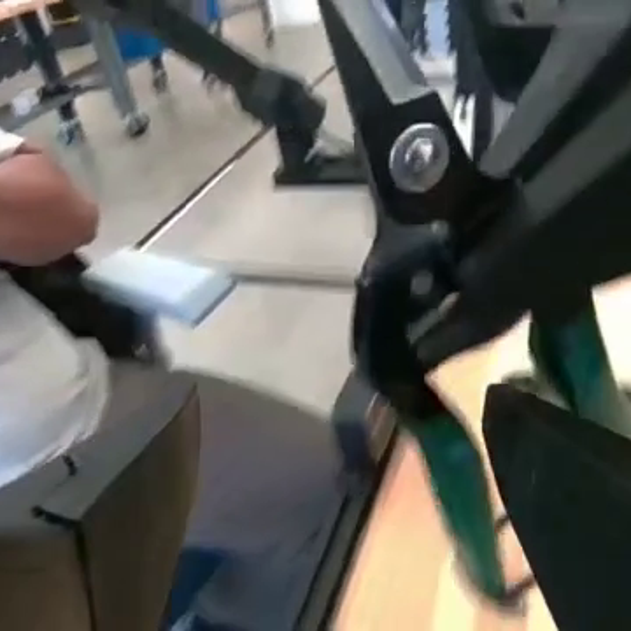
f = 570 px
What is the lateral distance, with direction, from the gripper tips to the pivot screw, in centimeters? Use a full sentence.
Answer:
To line the gripper up with the pivot screw, it needs to move 0.8cm right.
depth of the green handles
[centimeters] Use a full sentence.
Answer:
The green handles is at a depth of 11.3cm.
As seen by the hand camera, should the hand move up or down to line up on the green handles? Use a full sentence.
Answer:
In the camera picture, the vertical way to aim at the green handles is down.
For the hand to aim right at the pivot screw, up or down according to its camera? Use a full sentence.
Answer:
In the gripper's camera frame, the direction toward the pivot screw is up.
